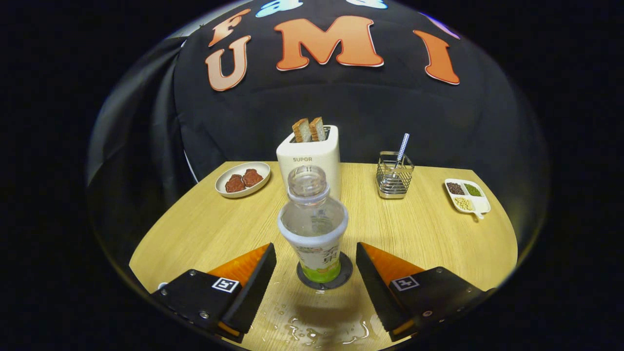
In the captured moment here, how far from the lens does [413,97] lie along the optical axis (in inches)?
14.13

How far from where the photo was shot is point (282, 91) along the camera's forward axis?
1.555ft

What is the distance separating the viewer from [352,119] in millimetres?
472

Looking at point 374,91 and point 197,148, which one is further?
point 197,148

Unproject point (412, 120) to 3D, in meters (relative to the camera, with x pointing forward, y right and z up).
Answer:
(0.407, 0.304, 0.225)

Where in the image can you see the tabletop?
(428, 234)

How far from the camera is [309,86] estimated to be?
437mm

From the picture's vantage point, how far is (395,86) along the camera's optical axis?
35.4 centimetres

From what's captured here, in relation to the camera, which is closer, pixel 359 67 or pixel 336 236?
pixel 336 236

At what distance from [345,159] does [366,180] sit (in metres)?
0.154

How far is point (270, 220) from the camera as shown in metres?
0.355

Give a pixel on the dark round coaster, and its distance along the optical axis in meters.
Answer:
[345, 268], 0.213 meters

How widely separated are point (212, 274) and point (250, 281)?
30mm

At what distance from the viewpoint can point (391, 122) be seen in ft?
1.430

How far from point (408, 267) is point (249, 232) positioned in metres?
0.332

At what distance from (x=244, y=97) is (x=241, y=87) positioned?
61 mm

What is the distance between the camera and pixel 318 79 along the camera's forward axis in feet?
1.352

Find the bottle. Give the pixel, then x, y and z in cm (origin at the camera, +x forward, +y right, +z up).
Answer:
(312, 224), at (11.4, -0.3, -3.6)

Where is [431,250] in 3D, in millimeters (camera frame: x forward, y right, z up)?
(215, 216, -149)

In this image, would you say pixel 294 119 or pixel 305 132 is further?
pixel 294 119
